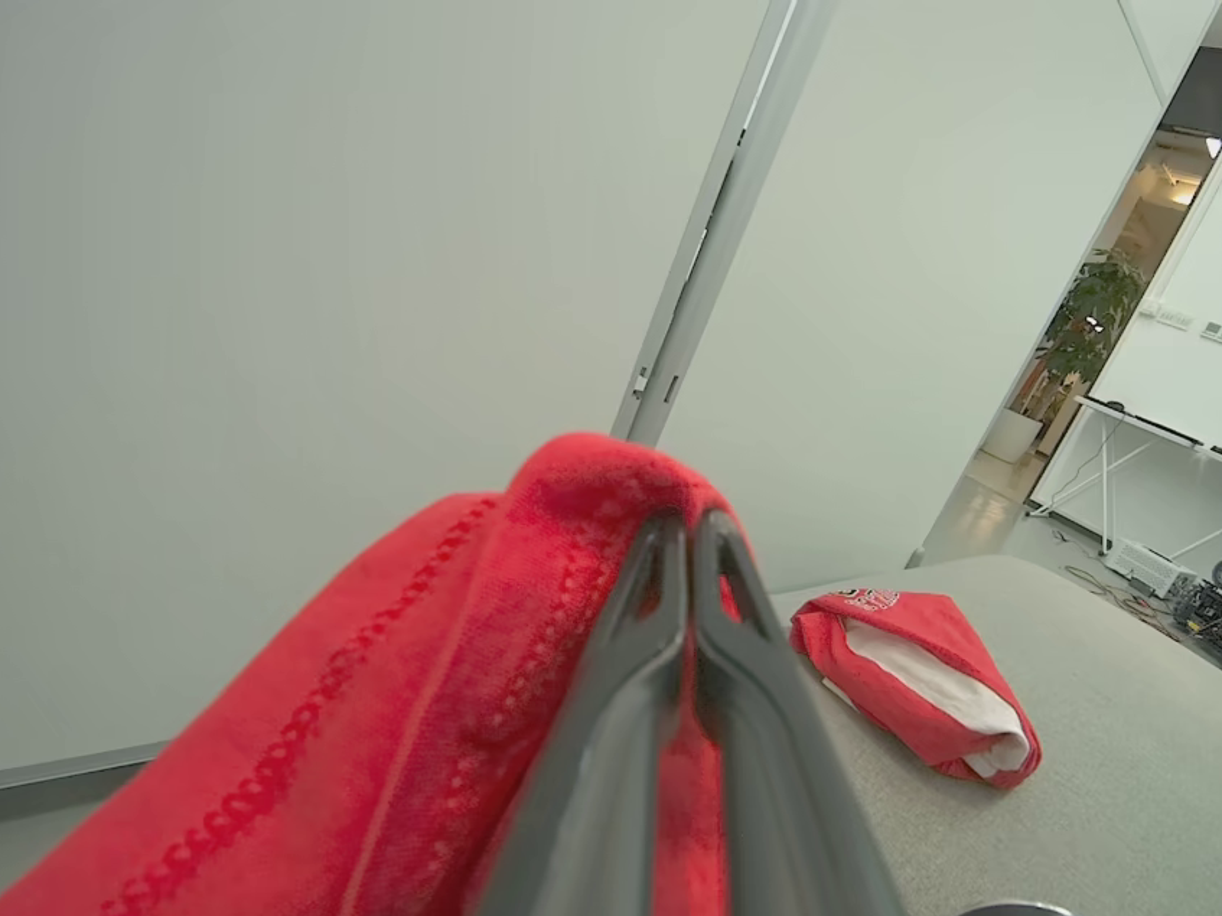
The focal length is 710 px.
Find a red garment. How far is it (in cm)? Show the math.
Position in the image: (950, 716)
Edges: (842, 593), (1025, 777)
Span in the image = √((1025 − 842)² + (777 − 593)²) = 260 px
Real span ≈ 19.0 cm
Distance from the camera = focal length × real span / span in the image = 710 × 19.0 / 260 = 51.9 cm
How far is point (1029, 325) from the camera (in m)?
1.429
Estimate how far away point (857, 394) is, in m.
1.119
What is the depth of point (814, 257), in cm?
88.9
